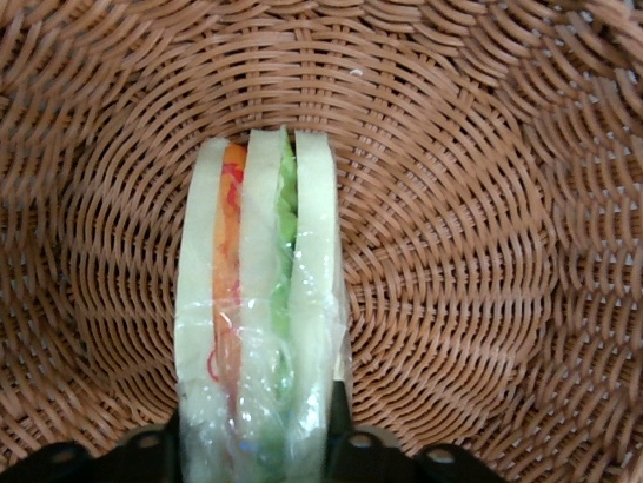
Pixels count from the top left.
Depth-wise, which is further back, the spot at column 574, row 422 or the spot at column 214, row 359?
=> spot at column 574, row 422
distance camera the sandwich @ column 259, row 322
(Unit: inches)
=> 4.9
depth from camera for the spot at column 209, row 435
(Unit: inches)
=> 4.6
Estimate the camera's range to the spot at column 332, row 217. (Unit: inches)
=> 5.5
